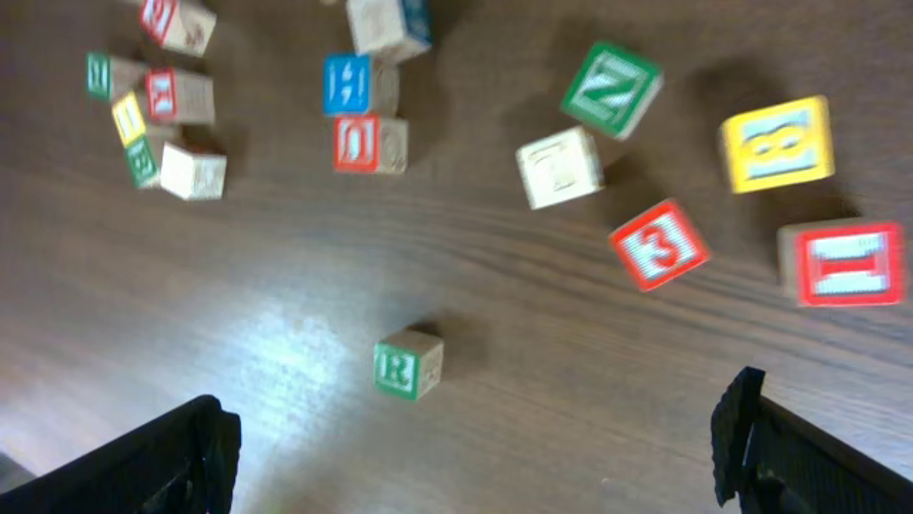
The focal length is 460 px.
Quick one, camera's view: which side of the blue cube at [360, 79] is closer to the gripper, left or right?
Right.
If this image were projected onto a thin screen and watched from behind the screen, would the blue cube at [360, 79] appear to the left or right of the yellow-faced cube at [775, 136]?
Right.
